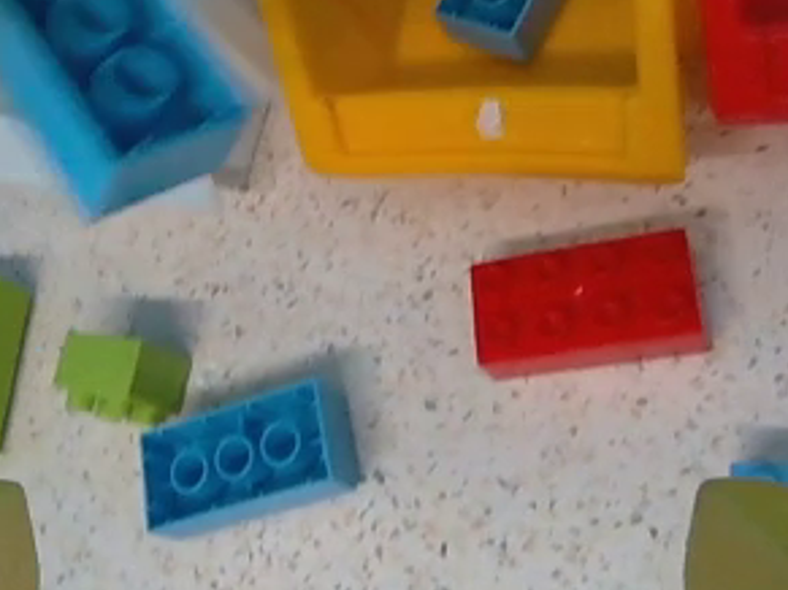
Query: If the gripper ignored the item closer to the image's top edge, which of the wide blue brick seen at [136, 109] or the red plastic studded brick seen at [599, 304] would it pick?
Result: the red plastic studded brick
Query: Suppose the wide blue brick seen at [136, 109] got nudged directly away from the red plastic studded brick seen at [599, 304]. Would it move to the right or left in the image?
Result: left
Query: If the red plastic studded brick seen at [599, 304] gets picked up only if it is not closer to the camera than the wide blue brick seen at [136, 109], does the red plastic studded brick seen at [599, 304] get picked up?
Result: yes
Query: If the column index for the wide blue brick seen at [136, 109] were accidentally copied from the red plastic studded brick seen at [599, 304], would it be too large or too small, with columns numbered left to right?
Result: too large
